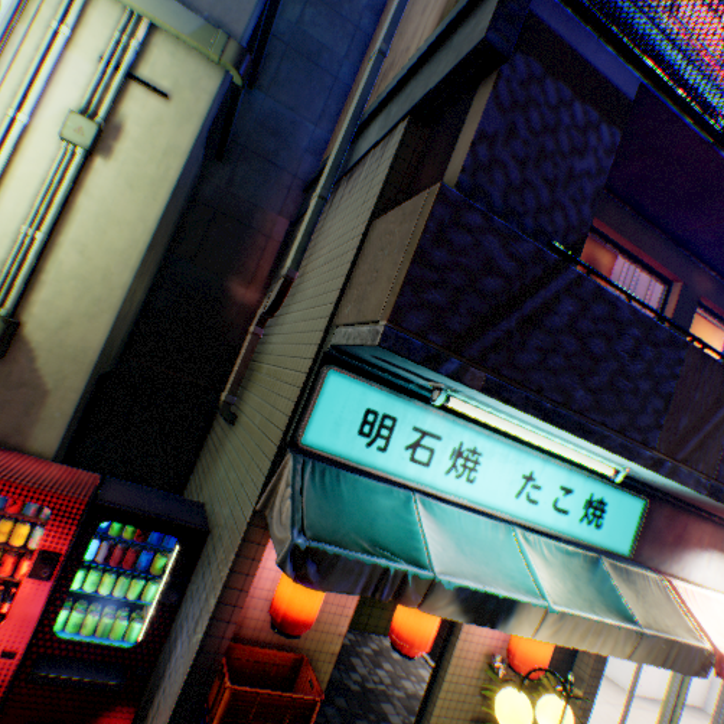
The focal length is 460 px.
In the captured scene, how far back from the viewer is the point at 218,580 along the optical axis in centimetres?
405

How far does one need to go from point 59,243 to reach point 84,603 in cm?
369

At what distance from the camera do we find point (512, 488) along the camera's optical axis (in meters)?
4.85

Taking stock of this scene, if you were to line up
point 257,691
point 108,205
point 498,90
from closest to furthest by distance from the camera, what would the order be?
point 498,90 → point 257,691 → point 108,205

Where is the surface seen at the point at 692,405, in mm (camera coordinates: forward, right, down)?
(4331, 3061, 413)

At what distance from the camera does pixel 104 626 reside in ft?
14.4

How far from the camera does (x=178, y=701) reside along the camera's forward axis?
3.79m

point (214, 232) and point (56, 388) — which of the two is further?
point (214, 232)

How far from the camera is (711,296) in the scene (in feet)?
21.2

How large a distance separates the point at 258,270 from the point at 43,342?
3932 mm

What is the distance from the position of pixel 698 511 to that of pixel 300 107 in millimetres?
8769

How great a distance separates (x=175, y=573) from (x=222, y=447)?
199 cm

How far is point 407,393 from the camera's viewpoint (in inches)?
174

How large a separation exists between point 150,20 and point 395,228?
12.8 feet

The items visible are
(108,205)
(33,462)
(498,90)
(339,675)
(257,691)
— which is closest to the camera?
(498,90)

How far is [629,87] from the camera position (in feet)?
13.2

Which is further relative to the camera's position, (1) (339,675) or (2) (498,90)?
(1) (339,675)

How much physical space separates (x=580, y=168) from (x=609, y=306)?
3.83 feet

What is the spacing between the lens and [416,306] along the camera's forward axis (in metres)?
3.18

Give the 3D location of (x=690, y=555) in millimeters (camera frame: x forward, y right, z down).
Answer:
(6117, 4296, 2551)

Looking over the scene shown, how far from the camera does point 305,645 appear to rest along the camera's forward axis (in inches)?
191

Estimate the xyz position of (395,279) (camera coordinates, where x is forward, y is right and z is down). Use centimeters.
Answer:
(326, 24, -58)

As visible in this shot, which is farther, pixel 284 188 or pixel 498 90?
pixel 284 188
